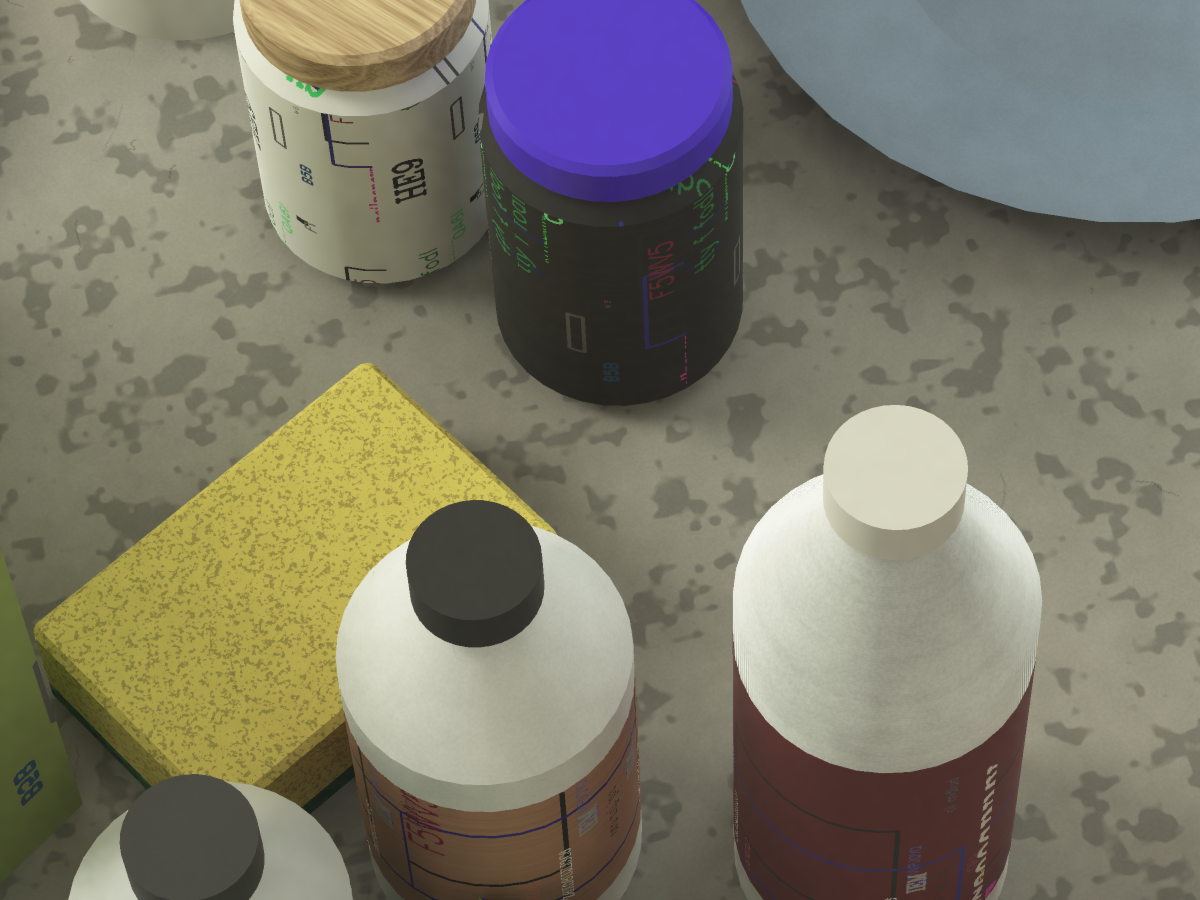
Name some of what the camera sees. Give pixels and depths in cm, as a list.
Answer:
- jar (614, 194): 101.1 cm

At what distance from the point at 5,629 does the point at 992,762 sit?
226 mm

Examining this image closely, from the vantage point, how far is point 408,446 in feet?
3.46

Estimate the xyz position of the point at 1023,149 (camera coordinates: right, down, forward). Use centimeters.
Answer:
(11.4, -8.1, 112.2)

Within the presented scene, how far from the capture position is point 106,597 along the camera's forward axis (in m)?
1.04

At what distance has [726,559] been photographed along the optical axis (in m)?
1.08

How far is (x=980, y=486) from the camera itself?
108.5 centimetres

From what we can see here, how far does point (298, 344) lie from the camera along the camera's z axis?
1112 mm

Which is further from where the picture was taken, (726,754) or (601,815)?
(726,754)

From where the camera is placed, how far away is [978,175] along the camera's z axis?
3.653 feet

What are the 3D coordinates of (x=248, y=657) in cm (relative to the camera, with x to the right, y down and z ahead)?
(-8.6, 5.1, 102.8)

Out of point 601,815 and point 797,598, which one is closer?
point 797,598

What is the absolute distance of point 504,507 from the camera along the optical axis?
0.92 m

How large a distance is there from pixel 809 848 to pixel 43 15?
0.36 m

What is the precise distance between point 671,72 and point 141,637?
19.1 cm

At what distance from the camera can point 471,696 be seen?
92.8cm
